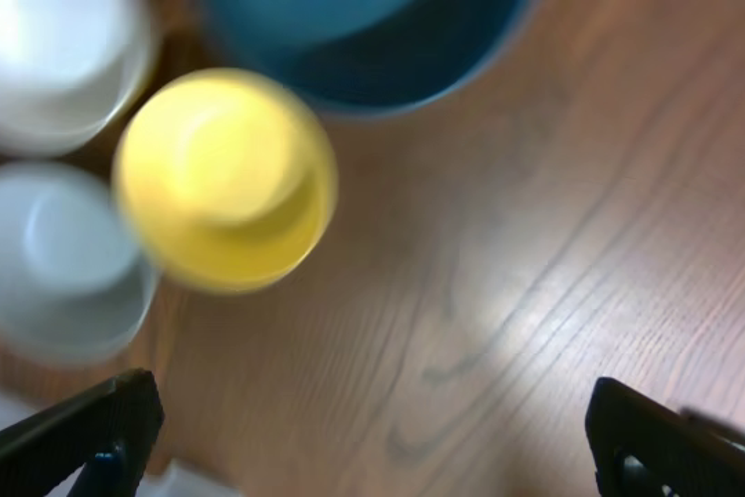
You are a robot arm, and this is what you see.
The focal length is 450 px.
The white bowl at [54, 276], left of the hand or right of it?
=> Left
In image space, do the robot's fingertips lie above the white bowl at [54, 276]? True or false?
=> False
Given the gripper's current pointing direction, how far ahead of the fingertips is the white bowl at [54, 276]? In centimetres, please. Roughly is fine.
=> 20 cm
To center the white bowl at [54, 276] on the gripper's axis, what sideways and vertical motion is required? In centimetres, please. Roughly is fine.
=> Left 22 cm, down 8 cm
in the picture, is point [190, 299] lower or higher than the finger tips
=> Higher
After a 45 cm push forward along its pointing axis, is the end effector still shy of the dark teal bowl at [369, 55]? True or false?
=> False
